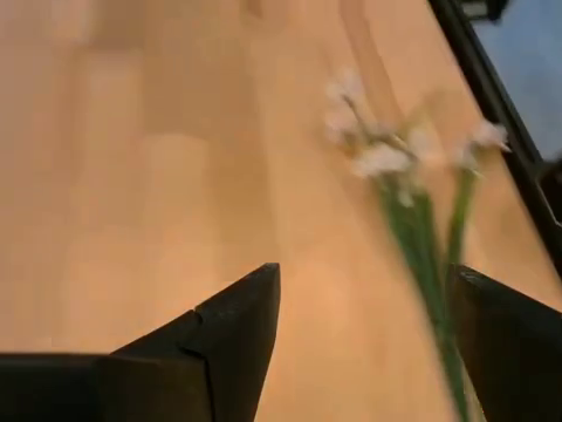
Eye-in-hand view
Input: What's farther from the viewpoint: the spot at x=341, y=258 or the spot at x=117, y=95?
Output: the spot at x=117, y=95
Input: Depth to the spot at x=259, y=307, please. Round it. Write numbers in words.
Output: nine centimetres
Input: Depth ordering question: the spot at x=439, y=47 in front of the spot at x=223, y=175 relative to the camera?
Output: no
